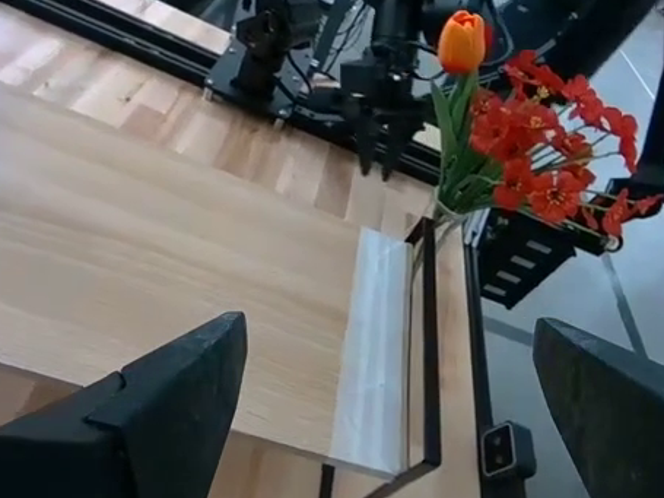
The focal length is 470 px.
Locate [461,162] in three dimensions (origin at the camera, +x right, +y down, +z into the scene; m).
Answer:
(0.121, -0.080, 0.435)

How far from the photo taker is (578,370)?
0.090 m

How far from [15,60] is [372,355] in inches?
22.28

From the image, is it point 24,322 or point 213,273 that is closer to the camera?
point 24,322

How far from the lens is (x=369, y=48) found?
0.511m

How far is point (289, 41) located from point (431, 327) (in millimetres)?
480

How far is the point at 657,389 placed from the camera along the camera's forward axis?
2.77 inches

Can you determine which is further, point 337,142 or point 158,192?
point 337,142

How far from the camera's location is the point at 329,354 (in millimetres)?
311

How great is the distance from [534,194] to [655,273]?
2.956 m

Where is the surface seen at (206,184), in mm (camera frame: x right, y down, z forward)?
(-95, -49, 363)

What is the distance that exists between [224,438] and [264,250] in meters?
0.257

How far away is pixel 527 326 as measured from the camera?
1.998m

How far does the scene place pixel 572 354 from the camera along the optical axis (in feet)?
0.300

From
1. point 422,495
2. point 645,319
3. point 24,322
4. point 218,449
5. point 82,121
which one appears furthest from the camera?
point 645,319

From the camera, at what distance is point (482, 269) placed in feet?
2.805

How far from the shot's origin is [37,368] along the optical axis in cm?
24.3

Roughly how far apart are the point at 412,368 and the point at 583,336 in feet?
0.781

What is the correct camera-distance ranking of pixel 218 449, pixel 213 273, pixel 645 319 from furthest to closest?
pixel 645 319
pixel 213 273
pixel 218 449

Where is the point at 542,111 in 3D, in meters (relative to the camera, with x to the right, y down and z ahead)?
(0.179, -0.117, 0.394)

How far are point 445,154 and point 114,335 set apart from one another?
0.312 metres

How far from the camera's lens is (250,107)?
68.4cm

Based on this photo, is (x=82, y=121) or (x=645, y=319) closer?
(x=82, y=121)
